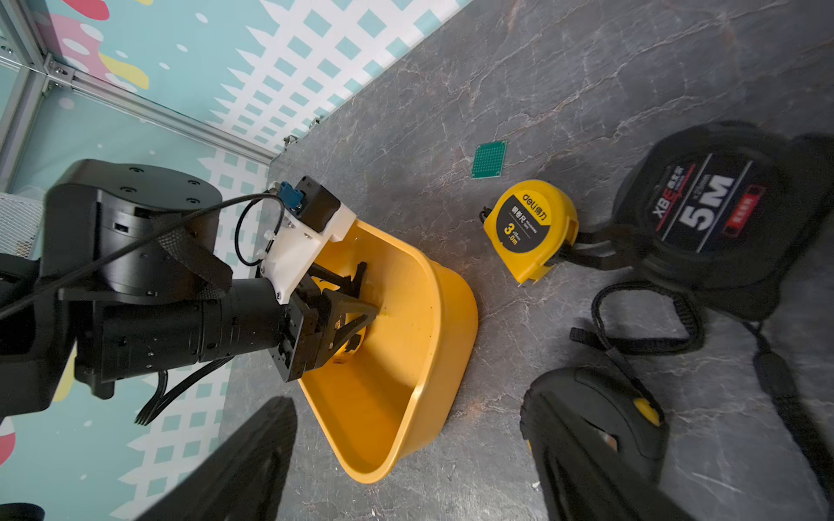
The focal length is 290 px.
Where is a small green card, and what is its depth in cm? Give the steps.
Position in the image: (488, 165)
Endpoints: (485, 177), (491, 142)
Span in pixels = √((491 − 485)² + (177 − 142)²) = 36 px
True span ≈ 3.0 cm
Depth = focal length × true span ÷ span in pixels = 290 × 3.0 ÷ 36 = 24.2 cm
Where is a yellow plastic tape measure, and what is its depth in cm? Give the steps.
Position in the image: (531, 223)
Endpoints: (500, 197), (555, 252)
Span in pixels = √((555 − 500)² + (252 − 197)²) = 78 px
True span ≈ 5.4 cm
Depth = focal length × true span ÷ span in pixels = 290 × 5.4 ÷ 78 = 20.1 cm
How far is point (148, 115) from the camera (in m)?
0.644
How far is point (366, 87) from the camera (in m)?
0.454
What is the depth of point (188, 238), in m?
0.175
